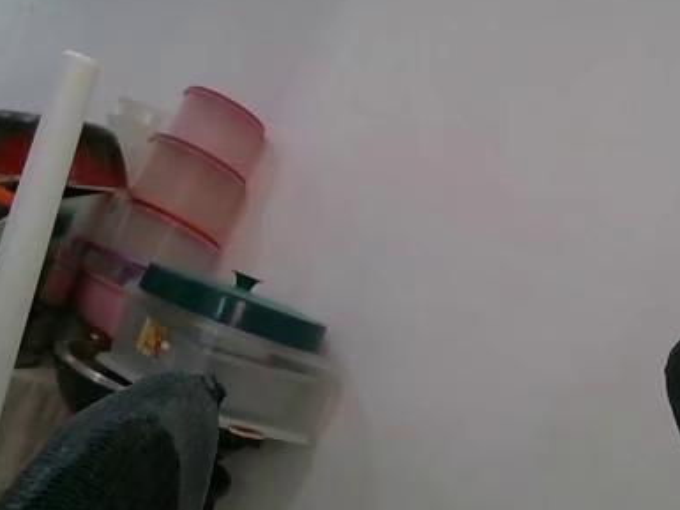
Input: what is distance between the point at 456,316 and the point at 544,110
(in millimeters)
Output: approximately 283 millimeters
Input: depth of the point at 664,165
(in millimeters)
Output: approximately 810 millimeters
Input: Looking at this photo, what's the depth of the point at 544,110, in millimeters?
Output: approximately 895 millimeters
Input: Would the point at 456,316 be more than 430 millimeters from the camera in this shot? Yes or no?
Output: yes
Input: How far is the point at 315,472 from where the picture was taken, in millimeters?
Output: approximately 937 millimeters
Input: how far away is the point at 664,165 from the point at 400,412
(in millimeters)
Output: approximately 429 millimeters
Input: Quick one: depth of the point at 131,286, in millimeters?
Output: approximately 1011 millimeters
